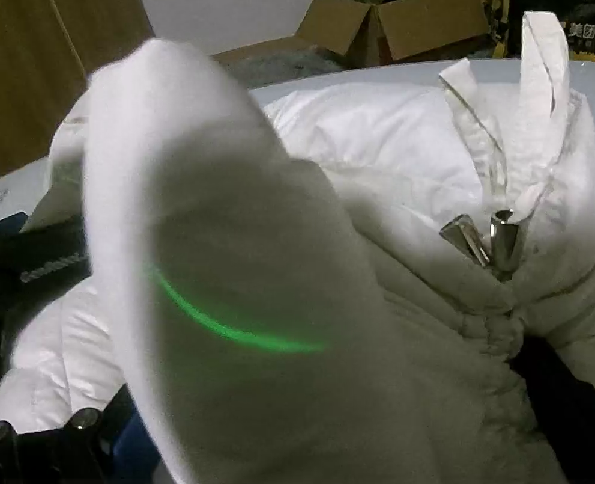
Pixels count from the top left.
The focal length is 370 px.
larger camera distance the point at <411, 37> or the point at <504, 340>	the point at <411, 37>
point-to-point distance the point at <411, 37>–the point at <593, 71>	82.5 cm
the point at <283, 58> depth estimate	141.3 cm
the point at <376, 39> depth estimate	99.8 cm
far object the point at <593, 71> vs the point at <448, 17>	the point at <448, 17>
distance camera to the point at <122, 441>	7.1 cm
